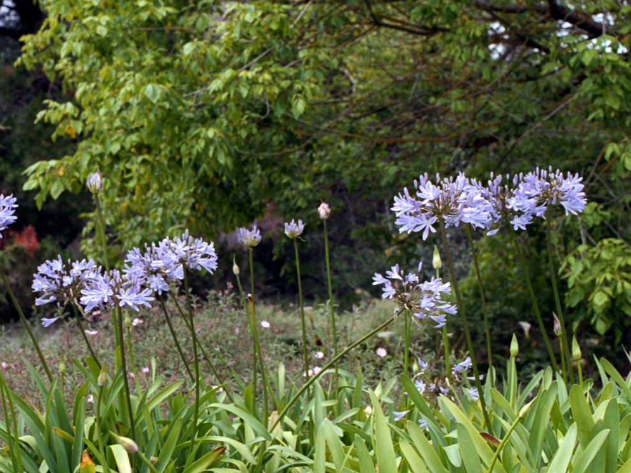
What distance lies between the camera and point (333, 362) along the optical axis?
2313 mm

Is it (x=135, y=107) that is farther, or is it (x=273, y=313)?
(x=273, y=313)

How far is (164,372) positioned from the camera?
4289mm

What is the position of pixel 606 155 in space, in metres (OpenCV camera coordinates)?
(2.00, -0.56, 5.19)

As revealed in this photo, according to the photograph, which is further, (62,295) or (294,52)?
(294,52)

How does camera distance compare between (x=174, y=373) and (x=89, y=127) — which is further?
(x=89, y=127)

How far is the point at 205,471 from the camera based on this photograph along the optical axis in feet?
7.86

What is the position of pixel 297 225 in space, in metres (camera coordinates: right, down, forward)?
(-0.07, -0.04, 2.90)

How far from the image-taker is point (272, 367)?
4.90m

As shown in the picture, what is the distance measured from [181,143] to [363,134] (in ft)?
5.94

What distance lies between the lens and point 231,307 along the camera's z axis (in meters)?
6.49

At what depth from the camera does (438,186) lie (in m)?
2.10

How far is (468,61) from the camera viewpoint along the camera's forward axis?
22.7 ft

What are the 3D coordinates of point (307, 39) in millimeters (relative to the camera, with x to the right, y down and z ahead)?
(-66, -1668, 6571)

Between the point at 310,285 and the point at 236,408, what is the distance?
10.6m

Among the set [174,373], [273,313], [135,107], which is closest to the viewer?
[174,373]

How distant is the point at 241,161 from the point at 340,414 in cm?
409

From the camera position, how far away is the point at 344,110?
283 inches

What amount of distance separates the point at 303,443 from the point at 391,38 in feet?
19.7

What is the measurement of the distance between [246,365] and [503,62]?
3.21 meters

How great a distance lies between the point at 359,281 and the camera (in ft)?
39.0

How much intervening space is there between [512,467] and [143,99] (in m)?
4.33

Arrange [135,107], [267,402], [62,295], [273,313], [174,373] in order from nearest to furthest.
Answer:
[62,295] → [267,402] → [174,373] → [135,107] → [273,313]
